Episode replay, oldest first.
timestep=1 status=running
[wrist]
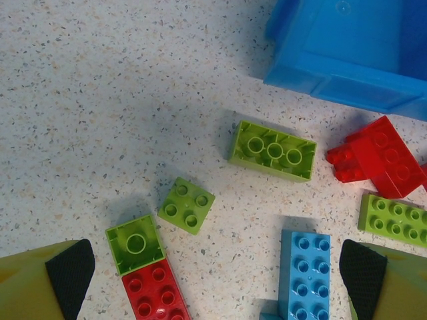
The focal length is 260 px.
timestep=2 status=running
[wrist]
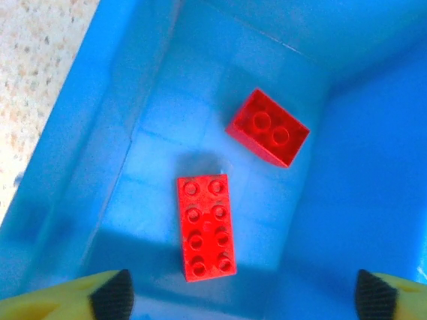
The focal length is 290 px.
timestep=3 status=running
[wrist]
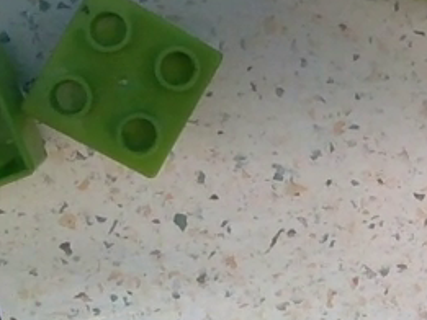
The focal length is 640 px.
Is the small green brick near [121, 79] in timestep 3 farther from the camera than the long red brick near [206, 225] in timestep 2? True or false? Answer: false
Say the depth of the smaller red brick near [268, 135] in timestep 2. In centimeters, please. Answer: 19.4
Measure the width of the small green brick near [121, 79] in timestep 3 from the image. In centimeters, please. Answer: 3.1
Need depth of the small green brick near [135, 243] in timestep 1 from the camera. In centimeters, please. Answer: 17.7
